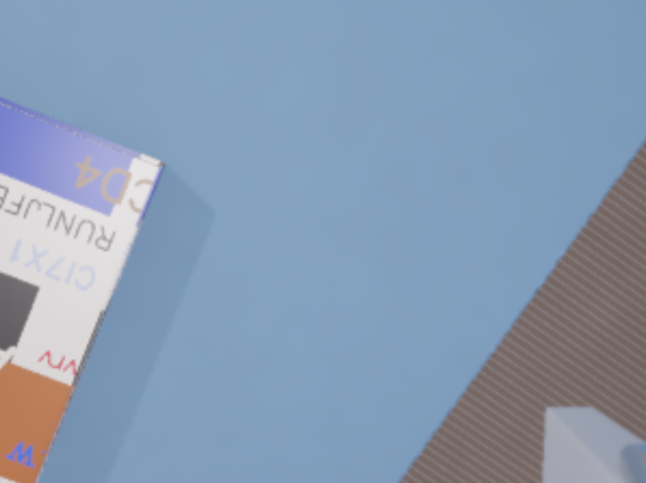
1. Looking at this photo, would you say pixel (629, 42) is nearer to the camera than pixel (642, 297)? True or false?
True
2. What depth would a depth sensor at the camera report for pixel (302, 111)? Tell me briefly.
31.3 cm, roughly.
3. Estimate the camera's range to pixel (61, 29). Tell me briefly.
About 29.6 cm.
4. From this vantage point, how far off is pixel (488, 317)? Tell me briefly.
About 33.6 cm from the camera.
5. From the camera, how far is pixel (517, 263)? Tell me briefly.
About 33.4 cm from the camera.
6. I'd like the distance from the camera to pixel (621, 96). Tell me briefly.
Around 33.0 cm.
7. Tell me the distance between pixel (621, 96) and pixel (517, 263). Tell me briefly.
Around 7.6 cm.
